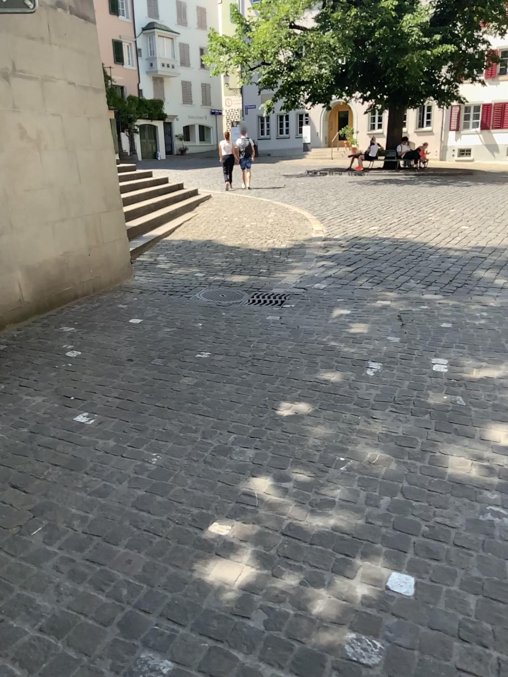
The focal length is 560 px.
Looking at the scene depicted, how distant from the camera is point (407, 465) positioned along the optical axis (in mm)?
2539

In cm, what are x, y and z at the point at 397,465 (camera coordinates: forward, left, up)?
(254, -64, -58)

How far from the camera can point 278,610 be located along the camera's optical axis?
1.74m

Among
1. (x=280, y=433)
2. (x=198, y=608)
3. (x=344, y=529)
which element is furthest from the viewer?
(x=280, y=433)

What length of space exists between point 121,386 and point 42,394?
1.46ft

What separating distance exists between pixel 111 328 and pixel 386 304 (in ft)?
7.58

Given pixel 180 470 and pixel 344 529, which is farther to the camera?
pixel 180 470

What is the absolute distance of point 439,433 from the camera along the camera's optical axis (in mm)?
2818

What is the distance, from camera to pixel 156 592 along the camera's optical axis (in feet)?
5.92

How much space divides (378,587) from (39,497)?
1.37 metres

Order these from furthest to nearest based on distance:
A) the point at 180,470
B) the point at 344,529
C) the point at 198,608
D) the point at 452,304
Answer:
the point at 452,304
the point at 180,470
the point at 344,529
the point at 198,608

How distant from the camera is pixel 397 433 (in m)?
2.81

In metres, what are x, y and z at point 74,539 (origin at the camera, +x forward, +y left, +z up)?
(2.05, 0.66, -0.74)

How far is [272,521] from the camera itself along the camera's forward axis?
2160mm

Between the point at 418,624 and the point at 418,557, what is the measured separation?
0.99 feet

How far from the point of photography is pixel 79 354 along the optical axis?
3.85m

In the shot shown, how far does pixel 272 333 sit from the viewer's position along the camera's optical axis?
423 centimetres

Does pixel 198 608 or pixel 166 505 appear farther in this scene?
pixel 166 505

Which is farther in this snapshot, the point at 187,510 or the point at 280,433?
the point at 280,433

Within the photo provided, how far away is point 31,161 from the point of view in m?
4.68

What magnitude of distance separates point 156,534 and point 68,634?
486mm

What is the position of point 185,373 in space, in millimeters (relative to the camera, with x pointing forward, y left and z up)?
(3555, 442, -230)

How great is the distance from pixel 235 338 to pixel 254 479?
1.81 m
